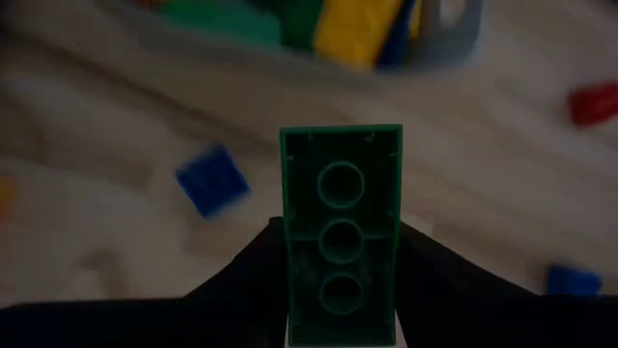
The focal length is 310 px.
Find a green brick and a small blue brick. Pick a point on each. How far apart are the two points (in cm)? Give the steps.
Green brick: pixel (340, 159), depth: about 8.3 cm
Small blue brick: pixel (210, 180), depth: about 18.0 cm
Gap across the image: about 6.6 cm
Depth gap = 18.0 - 8.3 = 9.7 cm
Straight-line distance = sqrt(gap across the image^2 + depth gap^2) = sqrt(6.6^2 + 9.7^2) = 11.7 cm
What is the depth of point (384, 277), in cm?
8.6
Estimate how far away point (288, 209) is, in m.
0.084
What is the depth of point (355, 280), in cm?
8.5
